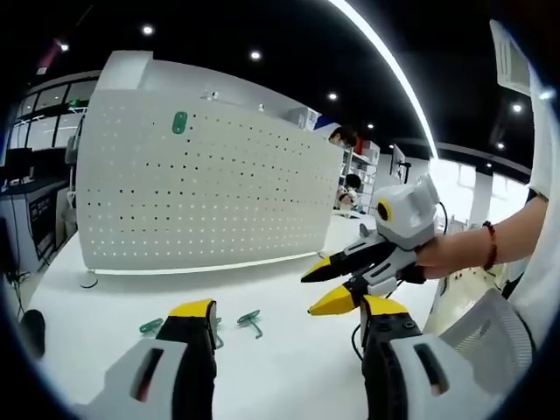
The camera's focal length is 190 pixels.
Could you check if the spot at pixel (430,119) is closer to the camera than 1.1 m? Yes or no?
no
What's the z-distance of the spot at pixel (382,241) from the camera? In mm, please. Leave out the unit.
218
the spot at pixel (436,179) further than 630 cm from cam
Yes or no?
no
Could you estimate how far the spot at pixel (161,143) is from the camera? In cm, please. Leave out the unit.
26.8
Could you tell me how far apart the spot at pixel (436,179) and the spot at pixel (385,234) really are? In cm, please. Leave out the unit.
603.2
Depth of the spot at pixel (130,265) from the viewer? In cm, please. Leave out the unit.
27.7
